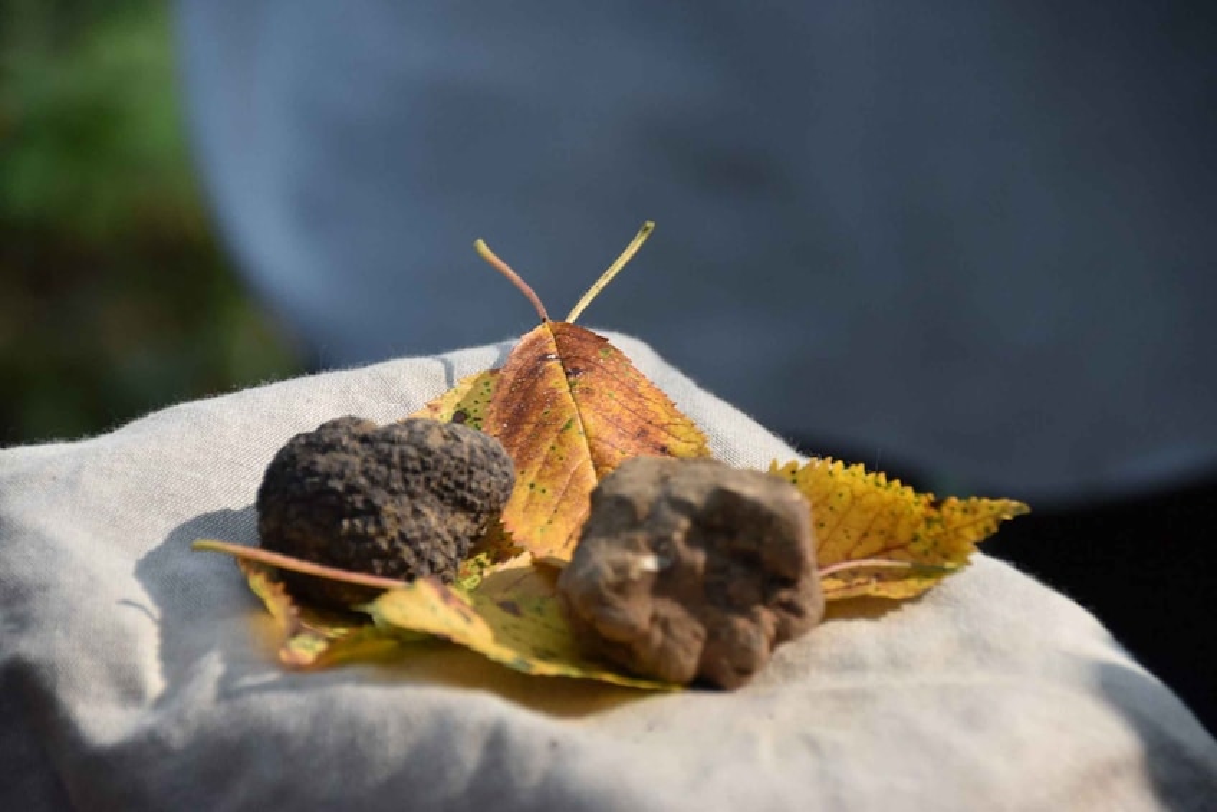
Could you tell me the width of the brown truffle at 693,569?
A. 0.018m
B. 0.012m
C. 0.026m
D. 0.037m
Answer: D
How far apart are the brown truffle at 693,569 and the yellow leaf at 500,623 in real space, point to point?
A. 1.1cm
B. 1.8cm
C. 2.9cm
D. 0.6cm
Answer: C
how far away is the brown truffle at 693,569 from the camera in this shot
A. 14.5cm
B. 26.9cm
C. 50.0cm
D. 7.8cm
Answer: B
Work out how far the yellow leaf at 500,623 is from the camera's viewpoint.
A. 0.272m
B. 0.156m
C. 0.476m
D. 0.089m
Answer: A
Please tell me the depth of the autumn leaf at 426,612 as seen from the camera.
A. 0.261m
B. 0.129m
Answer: A
